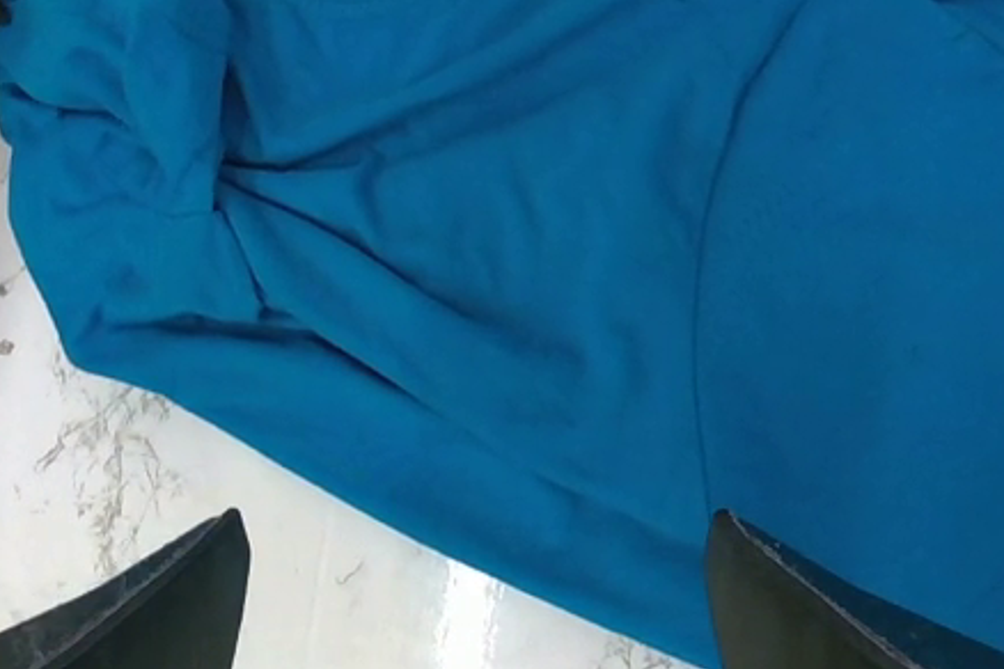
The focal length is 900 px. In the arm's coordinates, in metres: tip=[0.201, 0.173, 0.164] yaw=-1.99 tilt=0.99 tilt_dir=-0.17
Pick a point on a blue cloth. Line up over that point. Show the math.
Blue cloth: pixel (571, 239)
Spot straight below the gripper: (634, 512)
Offset right in the picture ≈ -0.018 m
Offset up in the picture ≈ 0.088 m
Picture right, in the arm's axes = (cos(yaw), sin(yaw)) = (cos(-1.99), sin(-1.99)) = (-0.407, -0.913)
Picture up, in the arm's axes = (-sin(yaw), cos(yaw)) = (0.913, -0.407)
Move = offset right × picture right + offset up × picture up = -0.018 × (-0.407, -0.913) + 0.088 × (0.913, -0.407) = (0.088, -0.019) m
New position = tip + move = (0.201, 0.173) + (0.088, -0.019) = (0.289, 0.154) m
Length of the move = √(0.088² + (-0.019)²) = 0.090 m
Lined up before moving (within 0.02 m)? 0.090 ≥ 0.02, so no
